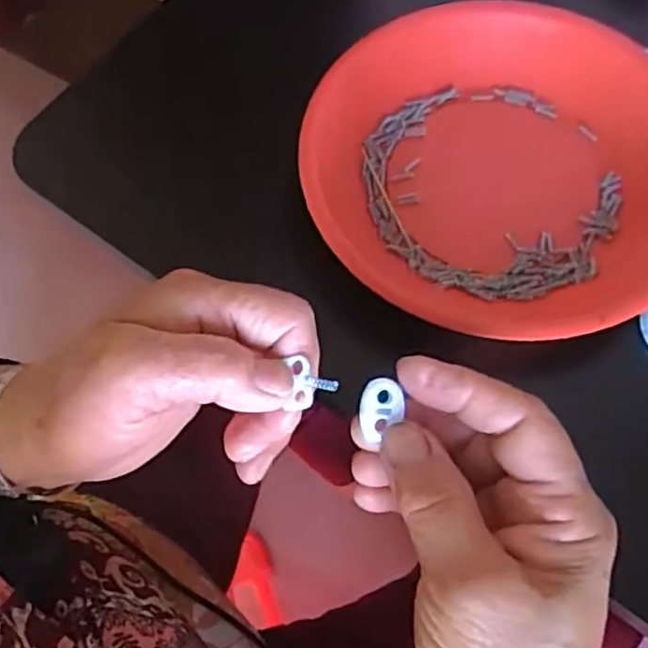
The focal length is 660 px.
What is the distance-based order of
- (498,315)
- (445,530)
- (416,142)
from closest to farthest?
(445,530), (498,315), (416,142)

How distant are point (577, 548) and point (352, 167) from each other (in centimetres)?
22.4

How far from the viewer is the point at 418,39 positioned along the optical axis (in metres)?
0.38

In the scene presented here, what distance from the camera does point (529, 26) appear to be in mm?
384

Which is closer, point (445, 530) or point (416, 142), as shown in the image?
point (445, 530)

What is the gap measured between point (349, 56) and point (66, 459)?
0.849 ft

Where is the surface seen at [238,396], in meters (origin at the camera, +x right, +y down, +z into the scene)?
(-0.028, 0.024, 0.213)

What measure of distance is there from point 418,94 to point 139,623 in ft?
1.01

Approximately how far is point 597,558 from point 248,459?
0.392 ft

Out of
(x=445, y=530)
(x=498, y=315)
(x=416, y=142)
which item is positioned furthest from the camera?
(x=416, y=142)

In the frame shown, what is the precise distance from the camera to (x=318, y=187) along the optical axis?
334mm

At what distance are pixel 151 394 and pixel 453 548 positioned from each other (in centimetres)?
10.4

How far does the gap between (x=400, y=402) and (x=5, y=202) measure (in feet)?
5.16

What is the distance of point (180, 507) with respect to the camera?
1.705 ft

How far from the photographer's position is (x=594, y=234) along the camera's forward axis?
13.81 inches

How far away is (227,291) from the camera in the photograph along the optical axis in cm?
22.6

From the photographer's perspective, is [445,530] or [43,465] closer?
[445,530]

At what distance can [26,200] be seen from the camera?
156.1 cm

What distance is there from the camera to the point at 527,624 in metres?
0.19

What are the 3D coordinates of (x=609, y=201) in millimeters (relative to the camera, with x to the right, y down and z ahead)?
(144, -60, 359)

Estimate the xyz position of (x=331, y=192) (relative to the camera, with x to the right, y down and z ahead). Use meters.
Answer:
(0.002, -0.064, 0.338)

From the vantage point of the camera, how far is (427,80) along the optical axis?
38.5 centimetres
